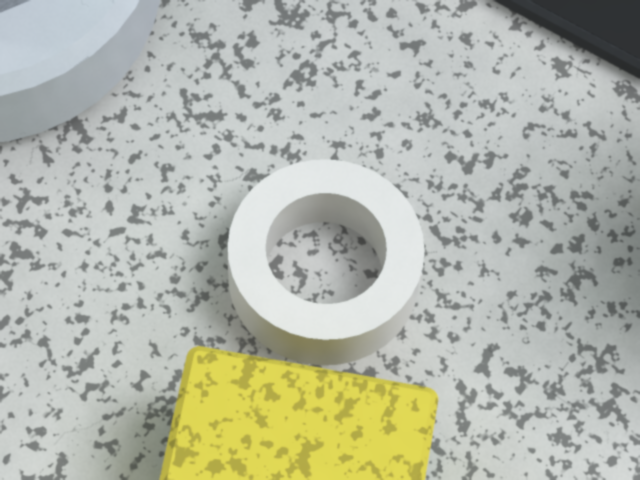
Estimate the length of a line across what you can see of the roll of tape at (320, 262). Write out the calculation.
Actual size ~ 5.1 cm
Opposite edges: (228, 262), (422, 262)
Apparent size = 422 - 228 = 194 px
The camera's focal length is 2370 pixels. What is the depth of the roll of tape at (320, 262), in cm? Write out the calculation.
Distance from the camera = focal length * actual size / apparent size = 2370 * 5.1 / 194 = 62.3 cm
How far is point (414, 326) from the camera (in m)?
0.64
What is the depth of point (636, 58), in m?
0.66
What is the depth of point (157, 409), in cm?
62.3
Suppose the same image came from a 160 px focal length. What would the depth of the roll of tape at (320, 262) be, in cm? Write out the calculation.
Distance from the camera = focal length * actual size / apparent size = 160 * 5.1 / 194 = 4.2 cm
